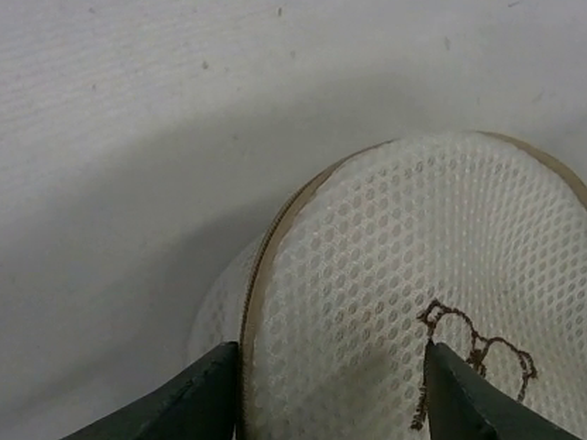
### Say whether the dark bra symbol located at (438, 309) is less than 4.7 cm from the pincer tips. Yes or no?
Yes

